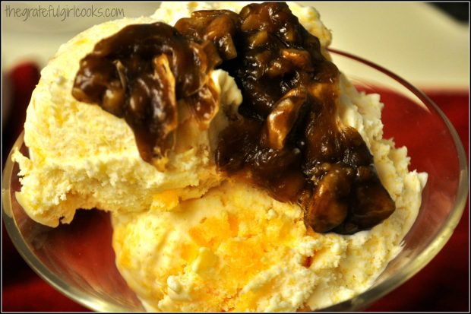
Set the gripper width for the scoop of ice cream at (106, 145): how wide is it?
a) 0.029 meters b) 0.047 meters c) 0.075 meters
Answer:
b
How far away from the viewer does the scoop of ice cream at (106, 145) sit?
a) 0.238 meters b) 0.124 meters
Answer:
a
